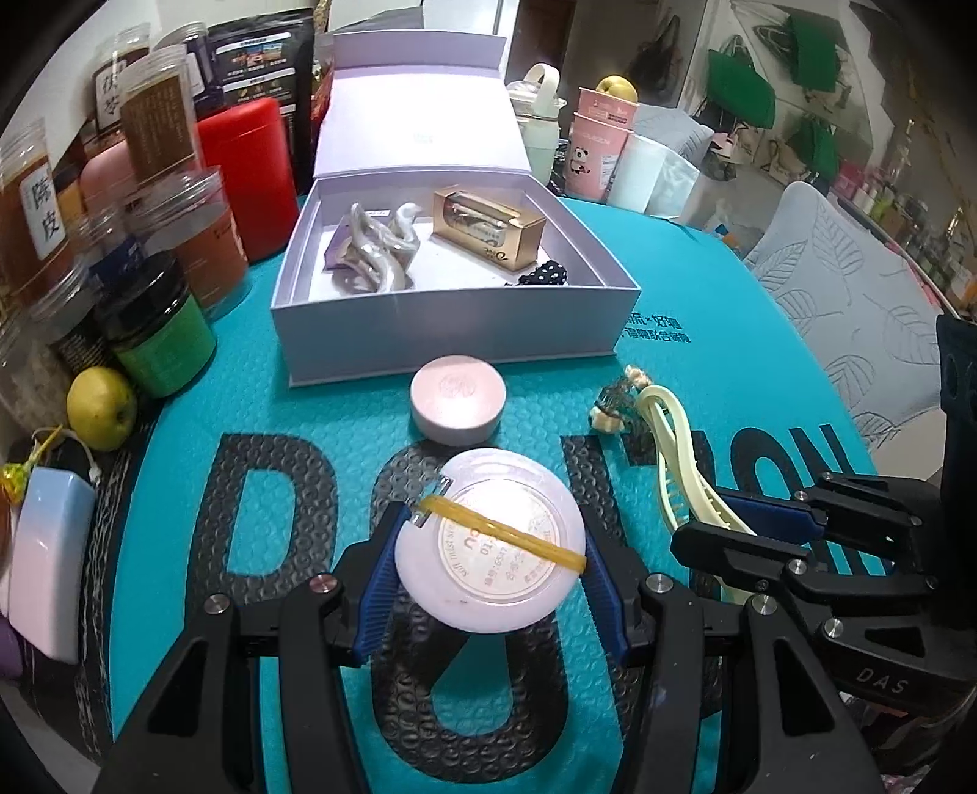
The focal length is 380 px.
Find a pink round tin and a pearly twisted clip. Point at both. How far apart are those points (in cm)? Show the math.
Pink round tin: at (458, 400), depth: about 19.0 cm
Pearly twisted clip: at (379, 244), depth: about 24.3 cm
Gap in the image plane: about 13.2 cm
Depth gap = 24.3 - 19.0 = 5.3 cm
Straight-line distance = sqrt(gap in the image plane^2 + depth gap^2) = sqrt(13.2^2 + 5.3^2) = 14.2 cm
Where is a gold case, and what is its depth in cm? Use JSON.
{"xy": [488, 229], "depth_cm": 29.0}
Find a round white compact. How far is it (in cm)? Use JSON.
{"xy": [488, 543], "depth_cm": 9.7}
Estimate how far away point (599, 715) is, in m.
0.120
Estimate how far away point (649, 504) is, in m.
0.191
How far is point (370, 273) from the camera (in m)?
0.238
